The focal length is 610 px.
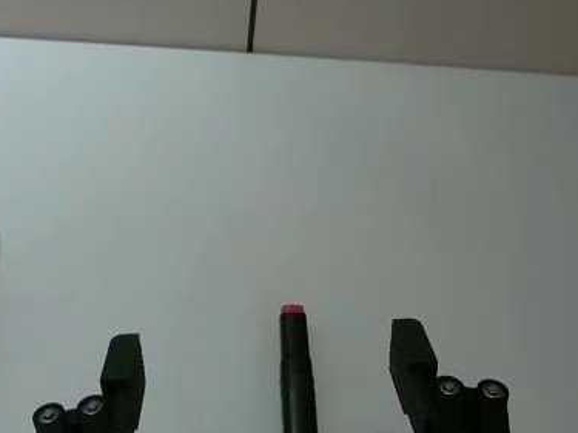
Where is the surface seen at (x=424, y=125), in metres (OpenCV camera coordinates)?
(0.100, -0.068, 0.451)

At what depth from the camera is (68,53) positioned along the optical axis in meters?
0.434

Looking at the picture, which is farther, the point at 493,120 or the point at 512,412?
the point at 493,120

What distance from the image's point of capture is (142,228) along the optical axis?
0.366m

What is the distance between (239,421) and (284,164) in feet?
0.565

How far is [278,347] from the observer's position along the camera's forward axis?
33.7cm

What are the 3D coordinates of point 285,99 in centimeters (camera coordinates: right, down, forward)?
(-0.3, -8.6, 43.9)

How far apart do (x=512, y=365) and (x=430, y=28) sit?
23.1 cm

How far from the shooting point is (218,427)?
1.012 ft

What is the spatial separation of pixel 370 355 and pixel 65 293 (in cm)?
17.2

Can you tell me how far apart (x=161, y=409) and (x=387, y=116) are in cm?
26.0

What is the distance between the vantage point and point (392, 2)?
41.2cm

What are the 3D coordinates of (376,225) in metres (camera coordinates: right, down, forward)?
(0.056, 0.005, 0.394)

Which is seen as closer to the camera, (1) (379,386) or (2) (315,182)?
(1) (379,386)

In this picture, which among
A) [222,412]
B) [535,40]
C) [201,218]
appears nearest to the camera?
[222,412]

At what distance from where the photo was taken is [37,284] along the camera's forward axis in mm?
334

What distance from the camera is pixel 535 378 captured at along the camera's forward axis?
35.2 centimetres

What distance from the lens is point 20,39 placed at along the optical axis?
0.432m

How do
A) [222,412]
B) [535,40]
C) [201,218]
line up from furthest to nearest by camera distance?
[535,40] > [201,218] > [222,412]

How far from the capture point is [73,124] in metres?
0.407

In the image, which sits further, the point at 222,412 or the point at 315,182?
the point at 315,182

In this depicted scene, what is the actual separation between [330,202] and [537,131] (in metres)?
0.181

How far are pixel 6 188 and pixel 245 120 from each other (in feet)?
0.540
